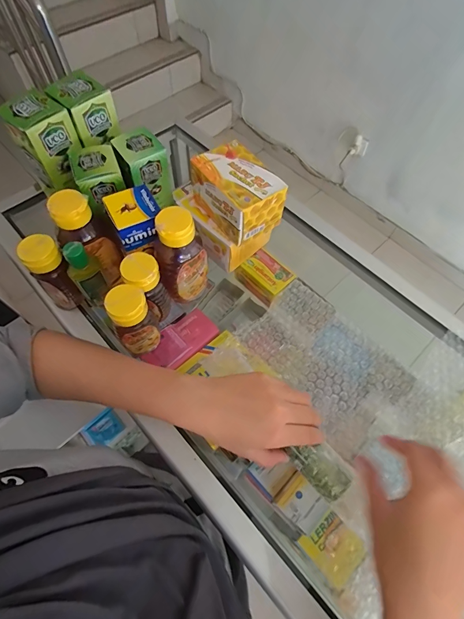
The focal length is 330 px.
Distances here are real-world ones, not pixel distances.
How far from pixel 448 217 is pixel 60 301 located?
1665 mm

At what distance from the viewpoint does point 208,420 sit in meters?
0.305

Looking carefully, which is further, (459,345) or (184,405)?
(459,345)

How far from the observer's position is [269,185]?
385 millimetres

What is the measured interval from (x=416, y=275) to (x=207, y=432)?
1.792 metres

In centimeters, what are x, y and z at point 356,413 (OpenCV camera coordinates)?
(14.4, 12.0, 38.2)

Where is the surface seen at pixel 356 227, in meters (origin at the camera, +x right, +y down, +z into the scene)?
(0.706, -0.461, 1.880)

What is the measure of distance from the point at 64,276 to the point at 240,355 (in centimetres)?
22.8

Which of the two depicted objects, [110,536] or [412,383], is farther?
[412,383]

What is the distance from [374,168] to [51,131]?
1611mm

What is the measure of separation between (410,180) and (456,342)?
4.497 feet

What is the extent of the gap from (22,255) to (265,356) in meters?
0.293

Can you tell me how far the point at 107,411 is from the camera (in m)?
1.004

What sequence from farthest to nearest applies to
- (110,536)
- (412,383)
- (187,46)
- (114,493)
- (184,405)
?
(187,46) → (412,383) → (184,405) → (114,493) → (110,536)

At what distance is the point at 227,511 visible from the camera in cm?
56.7

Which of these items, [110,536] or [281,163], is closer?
[110,536]

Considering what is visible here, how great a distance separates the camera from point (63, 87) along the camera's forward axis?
0.393 metres

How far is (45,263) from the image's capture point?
35.7 centimetres

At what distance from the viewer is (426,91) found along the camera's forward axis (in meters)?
1.306

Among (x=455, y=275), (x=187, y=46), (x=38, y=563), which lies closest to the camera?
(x=38, y=563)

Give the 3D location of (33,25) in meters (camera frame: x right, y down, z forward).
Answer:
(-0.805, -1.152, 1.352)

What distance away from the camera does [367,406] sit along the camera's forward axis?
38.6cm

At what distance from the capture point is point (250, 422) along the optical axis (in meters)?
0.297
